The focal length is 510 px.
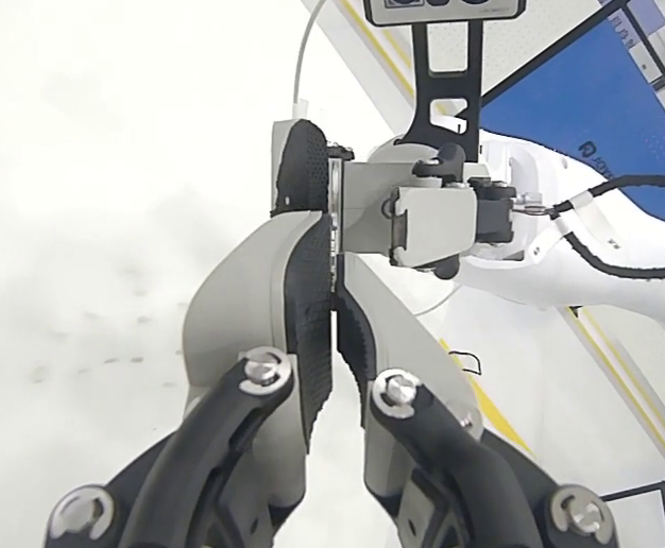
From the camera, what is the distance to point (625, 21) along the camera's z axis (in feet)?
8.922

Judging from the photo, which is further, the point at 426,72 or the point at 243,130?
the point at 243,130

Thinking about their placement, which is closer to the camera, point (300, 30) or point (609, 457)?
point (300, 30)

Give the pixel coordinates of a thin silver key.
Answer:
(338, 213)

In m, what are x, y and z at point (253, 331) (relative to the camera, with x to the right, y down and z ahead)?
(-0.015, 0.011, 0.099)

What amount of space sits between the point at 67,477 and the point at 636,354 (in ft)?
13.826

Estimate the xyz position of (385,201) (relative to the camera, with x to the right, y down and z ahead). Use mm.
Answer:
(21, -29, 204)

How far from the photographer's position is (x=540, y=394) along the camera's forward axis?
8.523ft

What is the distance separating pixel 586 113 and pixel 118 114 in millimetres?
3210

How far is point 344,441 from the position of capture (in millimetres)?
383

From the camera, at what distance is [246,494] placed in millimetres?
86

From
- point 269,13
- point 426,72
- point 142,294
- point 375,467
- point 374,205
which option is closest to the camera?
point 375,467

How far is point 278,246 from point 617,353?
14.041 ft

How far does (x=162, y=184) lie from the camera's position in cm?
34.9

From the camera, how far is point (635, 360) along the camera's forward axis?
12.173 ft

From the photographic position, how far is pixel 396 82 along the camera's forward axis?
3.107 metres

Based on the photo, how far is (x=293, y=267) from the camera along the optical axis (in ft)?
0.351

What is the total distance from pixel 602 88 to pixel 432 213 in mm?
3276
